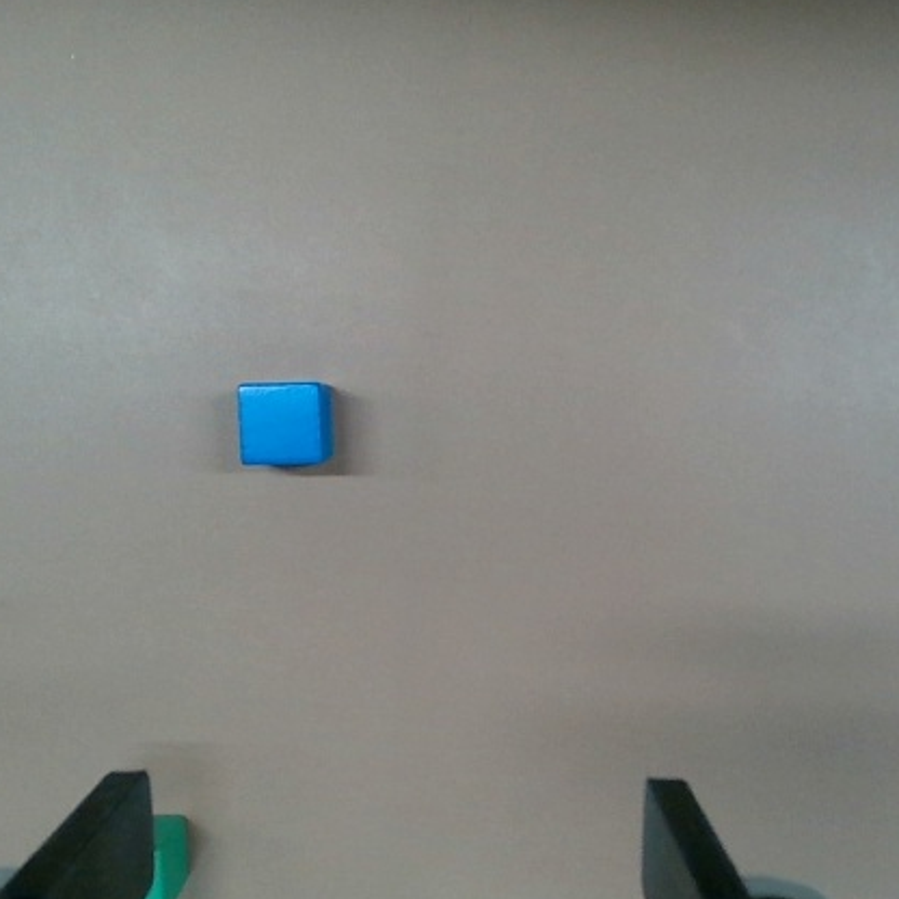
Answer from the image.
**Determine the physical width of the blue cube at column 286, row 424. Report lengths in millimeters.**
Just about 61 mm.

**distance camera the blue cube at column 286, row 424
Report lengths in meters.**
Its depth is about 0.513 m.

